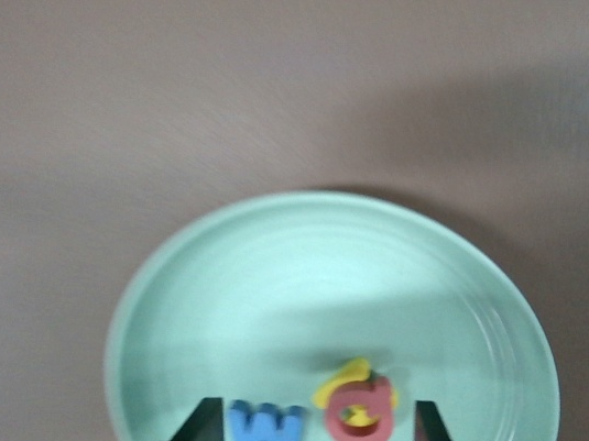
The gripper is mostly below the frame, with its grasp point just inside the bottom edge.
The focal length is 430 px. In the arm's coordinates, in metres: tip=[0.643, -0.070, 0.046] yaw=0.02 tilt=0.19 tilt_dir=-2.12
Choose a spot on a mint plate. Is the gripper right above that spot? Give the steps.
Mint plate: pixel (210, 296)
Going straight down, the gripper lands at: (332, 380)
Offset right in the picture: about -0.057 m
Offset up in the picture: about 0.040 m
Picture right, in the arm's axes = (cos(yaw), sin(yaw)) = (cos(0.02), sin(0.02)) = (1.000, 0.020)
Picture up, in the arm's axes = (-sin(yaw), cos(yaw)) = (-0.020, 1.000)
Move = offset right * picture right + offset up * picture up = -0.057 * (1.000, 0.020) + 0.040 * (-0.020, 1.000) = (-0.058, 0.039) m
Goal = tip + move = (0.643, -0.070) + (-0.058, 0.039) = (0.585, -0.031) m
Distance to move = sqrt((-0.058)^2 + 0.039^2) = 0.070 m
Lined up (within 0.02 m)? 0.070 >= 0.02, so no
